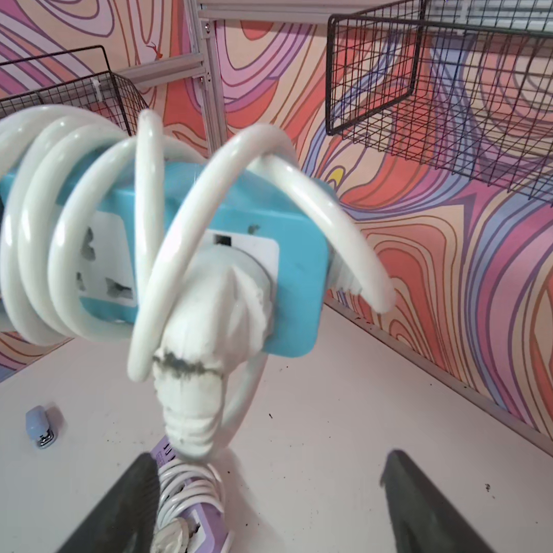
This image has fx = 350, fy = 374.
With respect to the fingers, the purple power strip at column 195, row 517 is located on the left.
Looking down the gripper's axis, the fingertips are behind the purple power strip at column 195, row 517 by 16 centimetres.
